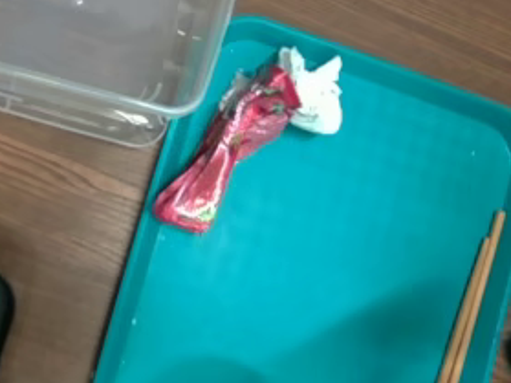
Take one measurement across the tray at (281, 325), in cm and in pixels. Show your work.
Real size ≈ 30.4 cm
Opposite edges: (127, 270), (493, 362)
Apparent size = √((493 - 127)² + (362 - 270)²) = 377 px
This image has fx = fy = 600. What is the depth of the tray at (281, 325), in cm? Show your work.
Distance from the camera = focal length × real size / apparent size = 600 × 30.4 / 377 = 48.4 cm
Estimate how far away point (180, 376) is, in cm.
45.0
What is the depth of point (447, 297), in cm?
48.8
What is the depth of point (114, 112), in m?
0.395
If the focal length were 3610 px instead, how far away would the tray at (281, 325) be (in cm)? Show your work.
Distance from the camera = focal length × real size / apparent size = 3610 × 30.4 / 377 = 291.1 cm
